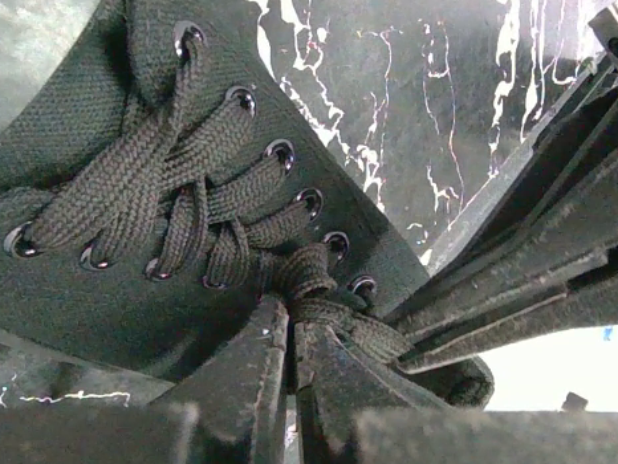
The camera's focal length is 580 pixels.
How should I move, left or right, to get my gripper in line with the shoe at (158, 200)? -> left
